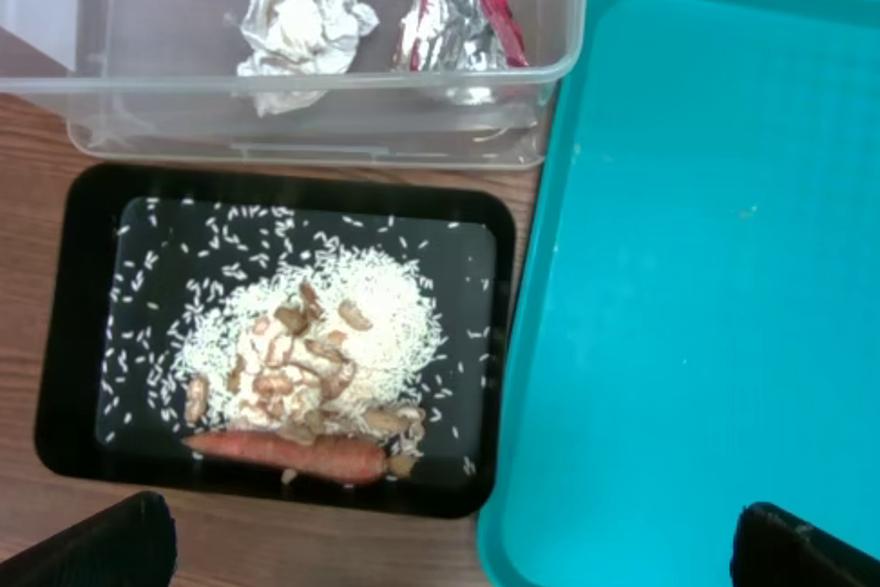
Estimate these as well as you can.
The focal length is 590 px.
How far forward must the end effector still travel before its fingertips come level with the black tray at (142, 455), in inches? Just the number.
8.8

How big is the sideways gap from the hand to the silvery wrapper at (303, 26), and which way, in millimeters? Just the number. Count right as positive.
-92

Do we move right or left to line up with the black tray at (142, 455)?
left

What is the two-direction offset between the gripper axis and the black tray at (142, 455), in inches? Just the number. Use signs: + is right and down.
(-7.9, 6.7)

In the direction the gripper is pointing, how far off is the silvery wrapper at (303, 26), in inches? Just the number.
12.5

